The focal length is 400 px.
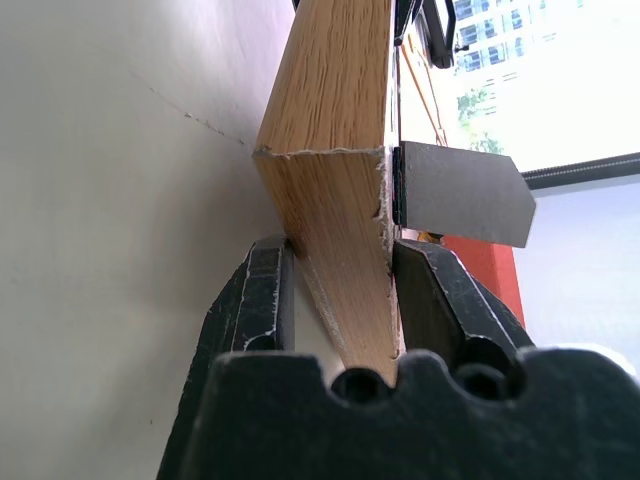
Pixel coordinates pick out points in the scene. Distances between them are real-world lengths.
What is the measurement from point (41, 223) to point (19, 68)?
1.42 inches

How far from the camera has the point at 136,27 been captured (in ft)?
0.391

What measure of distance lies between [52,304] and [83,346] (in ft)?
0.040

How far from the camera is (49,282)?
0.282 ft

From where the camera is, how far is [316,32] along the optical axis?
4.05 inches

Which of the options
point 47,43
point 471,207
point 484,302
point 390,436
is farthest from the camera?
point 471,207

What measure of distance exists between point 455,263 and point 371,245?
2.0 centimetres

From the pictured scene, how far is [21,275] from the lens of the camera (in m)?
0.081

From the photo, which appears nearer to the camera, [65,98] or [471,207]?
[65,98]

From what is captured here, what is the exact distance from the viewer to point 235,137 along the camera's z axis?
0.153 metres

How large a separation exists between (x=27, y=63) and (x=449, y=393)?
11.1cm

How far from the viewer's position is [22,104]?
8.8 centimetres

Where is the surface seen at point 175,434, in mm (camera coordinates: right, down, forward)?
(-22, 31, 62)

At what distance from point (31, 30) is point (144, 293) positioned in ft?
0.226

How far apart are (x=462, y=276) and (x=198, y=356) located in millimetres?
53

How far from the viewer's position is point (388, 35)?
0.096 meters

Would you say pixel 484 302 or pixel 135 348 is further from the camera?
pixel 135 348

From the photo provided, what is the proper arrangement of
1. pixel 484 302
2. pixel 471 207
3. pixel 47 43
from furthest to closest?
1. pixel 471 207
2. pixel 47 43
3. pixel 484 302

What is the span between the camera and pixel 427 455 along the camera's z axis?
46mm

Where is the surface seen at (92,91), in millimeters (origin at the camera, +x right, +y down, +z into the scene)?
(-59, -39, 103)

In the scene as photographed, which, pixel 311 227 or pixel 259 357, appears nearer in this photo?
pixel 259 357

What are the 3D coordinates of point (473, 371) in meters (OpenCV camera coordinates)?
(0.024, 0.020, 0.061)

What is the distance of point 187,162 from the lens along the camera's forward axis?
0.128 meters
